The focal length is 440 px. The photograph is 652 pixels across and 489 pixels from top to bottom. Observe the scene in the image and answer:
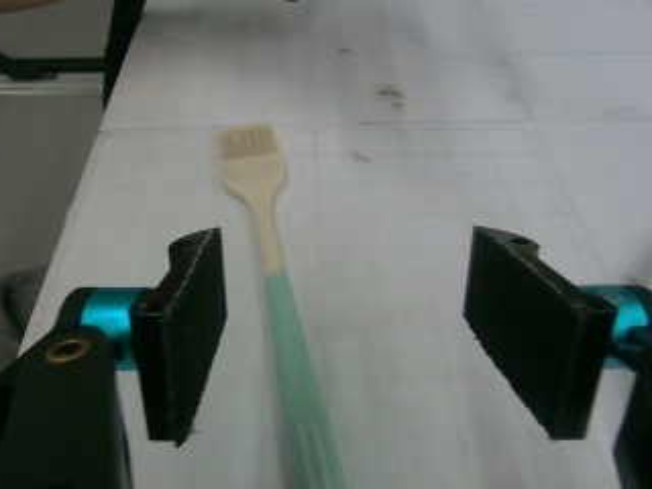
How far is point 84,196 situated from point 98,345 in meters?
0.17

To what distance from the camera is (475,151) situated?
238mm

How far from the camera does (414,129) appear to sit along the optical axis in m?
0.25

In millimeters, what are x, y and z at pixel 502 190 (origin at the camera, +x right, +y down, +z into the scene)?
(86, -27, 223)

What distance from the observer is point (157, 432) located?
70 mm

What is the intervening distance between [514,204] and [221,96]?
172 millimetres

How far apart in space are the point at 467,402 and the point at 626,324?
104 millimetres

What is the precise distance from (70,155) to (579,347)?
1.22 metres

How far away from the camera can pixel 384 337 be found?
17.7 centimetres

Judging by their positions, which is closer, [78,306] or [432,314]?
[78,306]

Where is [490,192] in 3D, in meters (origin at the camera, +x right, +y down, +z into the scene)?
(0.080, -0.026, 0.222)

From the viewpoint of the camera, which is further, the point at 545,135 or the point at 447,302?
the point at 545,135

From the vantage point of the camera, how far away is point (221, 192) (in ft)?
0.71

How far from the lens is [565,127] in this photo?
25.1cm

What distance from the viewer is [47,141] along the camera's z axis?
1.09 m

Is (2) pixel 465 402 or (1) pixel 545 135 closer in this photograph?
(2) pixel 465 402

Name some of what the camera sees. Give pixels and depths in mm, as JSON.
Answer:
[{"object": "brush", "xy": [278, 296], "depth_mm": 185}]

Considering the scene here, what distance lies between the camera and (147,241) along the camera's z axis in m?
0.20
